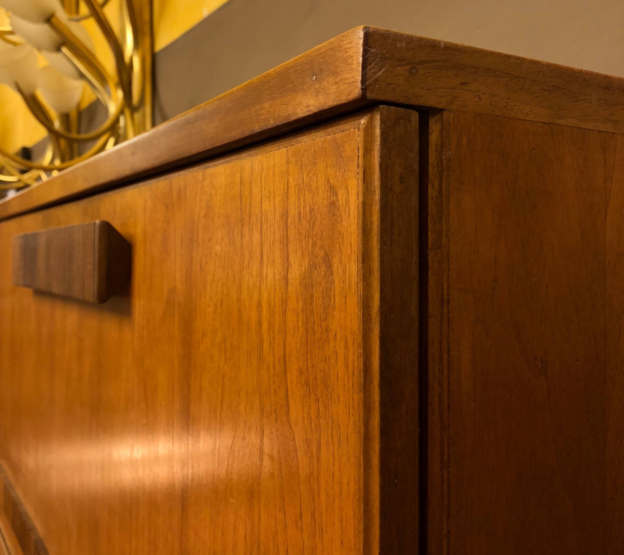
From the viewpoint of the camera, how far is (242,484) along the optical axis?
0.83 ft

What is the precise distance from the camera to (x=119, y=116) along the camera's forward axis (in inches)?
43.4

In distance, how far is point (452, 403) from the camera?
0.21 m

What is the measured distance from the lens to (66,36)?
3.28 ft

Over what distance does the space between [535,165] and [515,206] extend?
2 cm

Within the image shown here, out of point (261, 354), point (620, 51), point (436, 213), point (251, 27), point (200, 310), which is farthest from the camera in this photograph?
point (251, 27)

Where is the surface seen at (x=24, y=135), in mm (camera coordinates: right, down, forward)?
(-1079, -533, 1961)

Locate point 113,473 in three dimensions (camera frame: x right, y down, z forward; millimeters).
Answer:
(-144, 143, 380)

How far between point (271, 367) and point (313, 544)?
2.9 inches

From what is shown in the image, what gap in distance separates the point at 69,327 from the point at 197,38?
67 centimetres

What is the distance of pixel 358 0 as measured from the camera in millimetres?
620

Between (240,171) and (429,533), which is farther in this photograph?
(240,171)

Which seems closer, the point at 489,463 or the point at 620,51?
the point at 489,463

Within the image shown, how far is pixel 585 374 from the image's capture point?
25cm

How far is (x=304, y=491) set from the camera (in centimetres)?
22

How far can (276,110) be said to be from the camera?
222mm

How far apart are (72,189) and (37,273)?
3.8 inches

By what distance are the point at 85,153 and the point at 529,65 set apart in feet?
4.51

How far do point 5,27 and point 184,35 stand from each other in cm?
64

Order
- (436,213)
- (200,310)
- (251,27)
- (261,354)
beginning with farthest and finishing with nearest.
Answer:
1. (251,27)
2. (200,310)
3. (261,354)
4. (436,213)

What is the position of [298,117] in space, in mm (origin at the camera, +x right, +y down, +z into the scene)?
(-6, -65, 211)

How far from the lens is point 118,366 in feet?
1.24

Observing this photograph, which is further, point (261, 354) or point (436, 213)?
point (261, 354)
